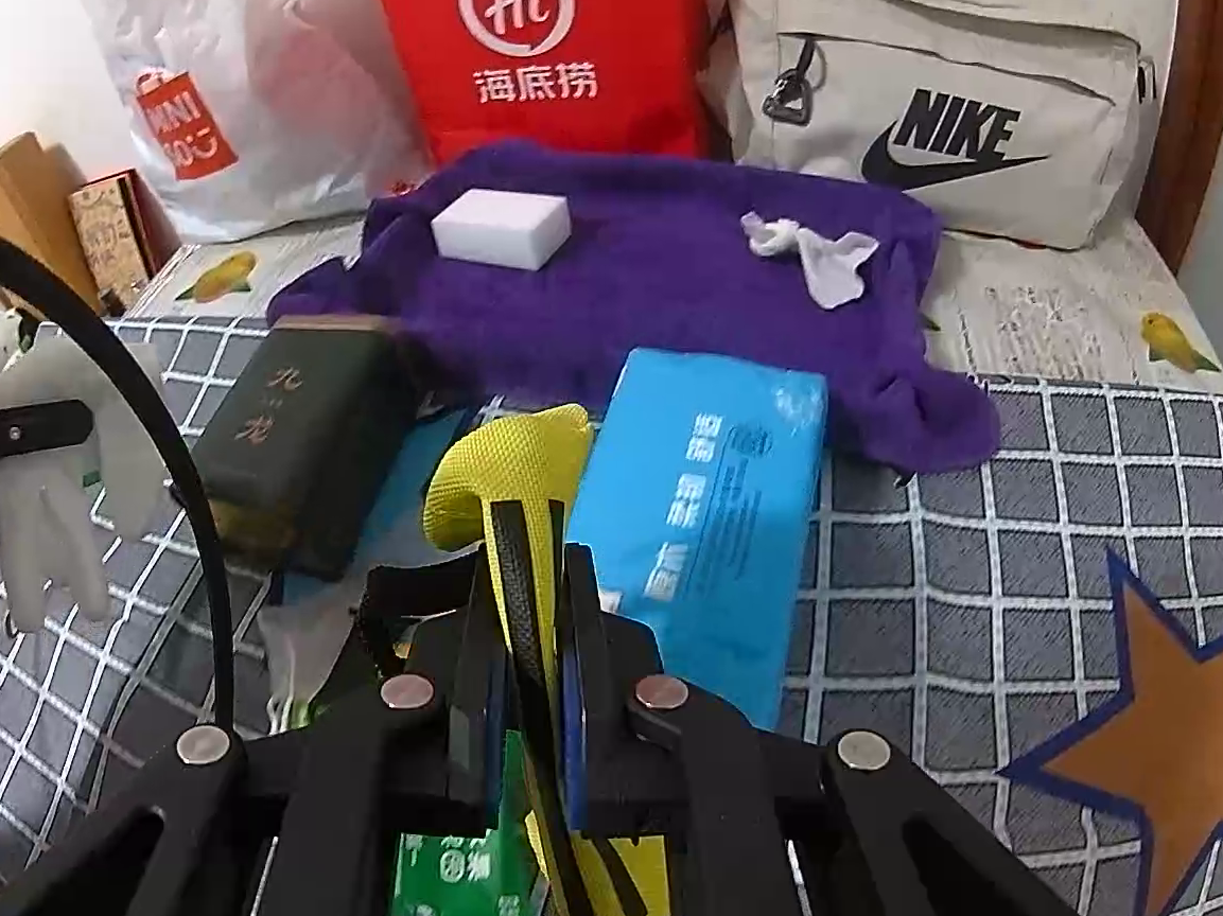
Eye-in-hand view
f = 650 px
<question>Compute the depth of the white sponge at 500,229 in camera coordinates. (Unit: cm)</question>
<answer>about 42 centimeters</answer>
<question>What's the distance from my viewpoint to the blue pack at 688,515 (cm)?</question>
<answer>about 22 centimeters</answer>
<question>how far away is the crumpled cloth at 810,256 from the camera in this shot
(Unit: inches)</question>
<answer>about 14 inches</answer>
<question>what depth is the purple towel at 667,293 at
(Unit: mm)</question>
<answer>about 386 millimeters</answer>
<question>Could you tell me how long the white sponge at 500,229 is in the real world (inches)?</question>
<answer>about 4 inches</answer>
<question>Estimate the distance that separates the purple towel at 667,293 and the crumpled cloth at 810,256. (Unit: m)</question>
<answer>about 0.09 meters</answer>
